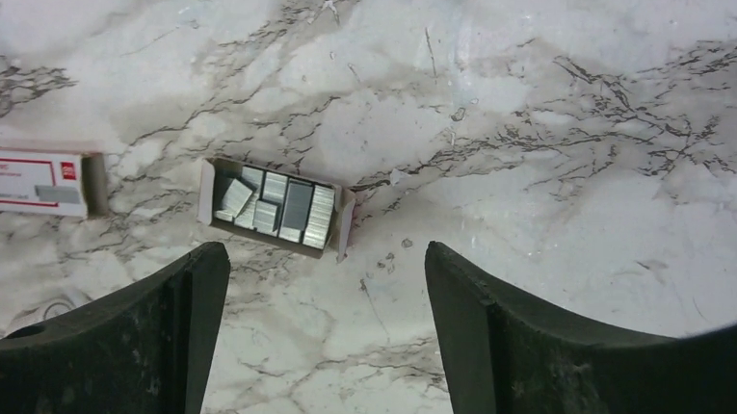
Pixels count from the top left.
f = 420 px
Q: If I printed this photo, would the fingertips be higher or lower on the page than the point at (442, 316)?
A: higher
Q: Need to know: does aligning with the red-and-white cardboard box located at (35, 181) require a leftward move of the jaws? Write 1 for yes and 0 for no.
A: 1
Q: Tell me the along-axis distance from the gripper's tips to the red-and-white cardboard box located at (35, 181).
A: 0.078 meters
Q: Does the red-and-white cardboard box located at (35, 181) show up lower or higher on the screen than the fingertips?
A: higher
